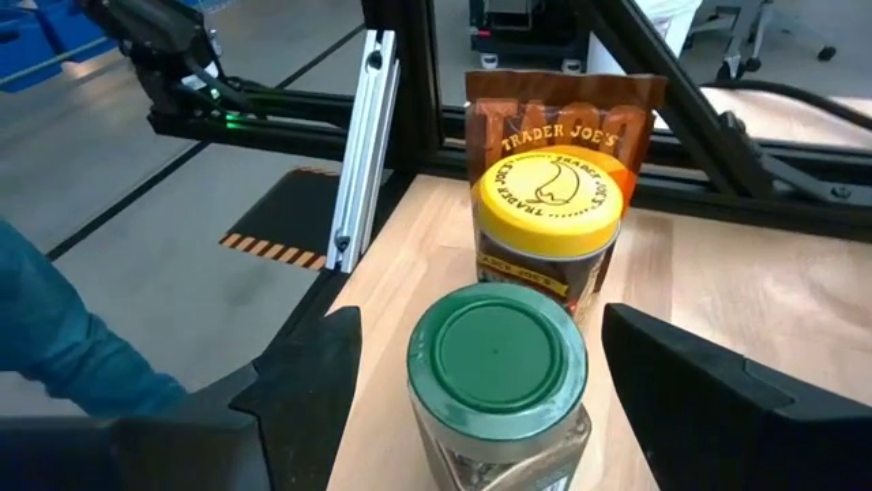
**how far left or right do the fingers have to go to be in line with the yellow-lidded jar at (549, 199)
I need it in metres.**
From here, 0.026 metres to the right.

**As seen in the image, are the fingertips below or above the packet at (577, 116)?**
The fingertips appear below the packet at (577, 116) in the image.

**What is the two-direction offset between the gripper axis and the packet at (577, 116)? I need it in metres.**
Go 0.048 metres to the right and 0.042 metres up.

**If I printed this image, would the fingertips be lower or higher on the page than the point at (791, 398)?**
In the image, the fingertips appear higher than the point at (791, 398).

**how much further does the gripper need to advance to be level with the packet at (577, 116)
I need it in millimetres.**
The packet at (577, 116) is 98 millimetres ahead.

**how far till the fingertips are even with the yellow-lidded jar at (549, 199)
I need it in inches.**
Around 1.8 inches forward.

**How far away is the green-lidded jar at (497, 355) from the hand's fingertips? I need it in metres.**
It's 0.009 metres.

